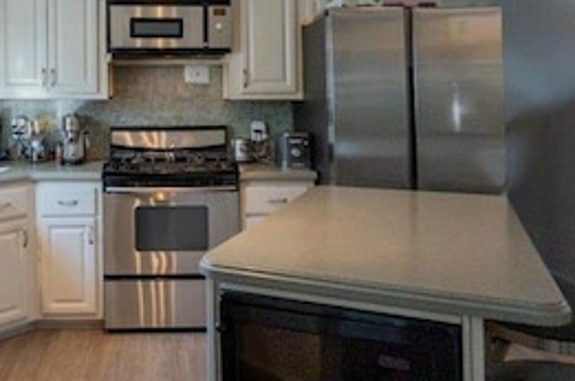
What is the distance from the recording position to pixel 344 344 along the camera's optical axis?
1.27 meters

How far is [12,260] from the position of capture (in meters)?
2.97

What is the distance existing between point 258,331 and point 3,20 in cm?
280

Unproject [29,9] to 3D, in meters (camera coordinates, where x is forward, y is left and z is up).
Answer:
(3.16, 1.59, 1.11)

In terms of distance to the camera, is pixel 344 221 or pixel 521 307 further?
pixel 344 221

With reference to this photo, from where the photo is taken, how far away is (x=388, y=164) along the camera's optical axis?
3.23 meters

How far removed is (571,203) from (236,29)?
2.51 metres

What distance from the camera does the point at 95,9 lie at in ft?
10.7

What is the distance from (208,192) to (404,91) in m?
1.19

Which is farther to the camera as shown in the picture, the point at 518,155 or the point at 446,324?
the point at 518,155

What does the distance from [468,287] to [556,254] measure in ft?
11.8

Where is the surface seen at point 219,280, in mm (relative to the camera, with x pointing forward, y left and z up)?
(1324, 168, -199)

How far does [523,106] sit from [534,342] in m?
3.28

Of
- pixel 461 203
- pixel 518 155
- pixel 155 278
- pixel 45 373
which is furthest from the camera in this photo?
pixel 518 155

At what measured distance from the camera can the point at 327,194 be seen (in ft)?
7.38

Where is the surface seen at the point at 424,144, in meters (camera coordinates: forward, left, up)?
(3.26, -0.68, 0.27)

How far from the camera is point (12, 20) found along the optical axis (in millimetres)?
3142

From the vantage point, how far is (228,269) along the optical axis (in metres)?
1.28

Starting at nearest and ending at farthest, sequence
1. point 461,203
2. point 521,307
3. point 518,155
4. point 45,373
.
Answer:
point 521,307, point 461,203, point 45,373, point 518,155

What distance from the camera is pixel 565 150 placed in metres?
4.34

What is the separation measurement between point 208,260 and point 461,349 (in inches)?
20.6

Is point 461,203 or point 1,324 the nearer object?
point 461,203

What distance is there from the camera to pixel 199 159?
3.69m
